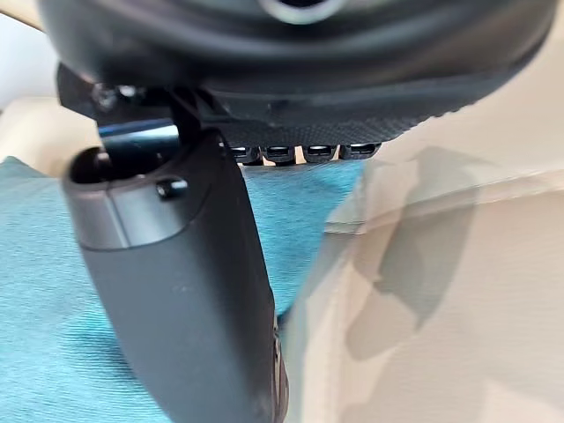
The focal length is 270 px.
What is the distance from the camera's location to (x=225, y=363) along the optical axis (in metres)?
0.06

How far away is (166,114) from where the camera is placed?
1.96 inches

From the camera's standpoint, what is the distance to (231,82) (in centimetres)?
4.5

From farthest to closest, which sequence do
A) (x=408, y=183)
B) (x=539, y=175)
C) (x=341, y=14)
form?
(x=408, y=183) → (x=539, y=175) → (x=341, y=14)

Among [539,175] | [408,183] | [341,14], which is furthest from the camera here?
[408,183]

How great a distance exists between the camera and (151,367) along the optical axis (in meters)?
0.06

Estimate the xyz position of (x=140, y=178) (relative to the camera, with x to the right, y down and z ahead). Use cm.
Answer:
(-2.4, -0.6, 4.2)

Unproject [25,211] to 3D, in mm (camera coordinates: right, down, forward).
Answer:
(-139, -2, 138)

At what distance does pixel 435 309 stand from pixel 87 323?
14.6 cm

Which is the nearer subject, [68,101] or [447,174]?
[68,101]

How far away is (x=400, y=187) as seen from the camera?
13.6cm

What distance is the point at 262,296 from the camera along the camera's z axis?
0.07 metres

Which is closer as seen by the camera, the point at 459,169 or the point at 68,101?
the point at 68,101

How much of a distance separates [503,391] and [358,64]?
10.7 cm

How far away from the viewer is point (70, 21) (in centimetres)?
3.9

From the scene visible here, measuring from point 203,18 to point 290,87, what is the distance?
0.02m

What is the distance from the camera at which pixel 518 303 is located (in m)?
0.09

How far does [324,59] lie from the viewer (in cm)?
4.2

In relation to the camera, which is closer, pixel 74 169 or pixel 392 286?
pixel 74 169

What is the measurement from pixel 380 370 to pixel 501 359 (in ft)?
0.14

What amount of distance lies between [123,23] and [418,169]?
130 millimetres

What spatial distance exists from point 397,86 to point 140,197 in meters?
0.05

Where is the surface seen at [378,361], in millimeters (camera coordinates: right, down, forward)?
(39, 63, 114)
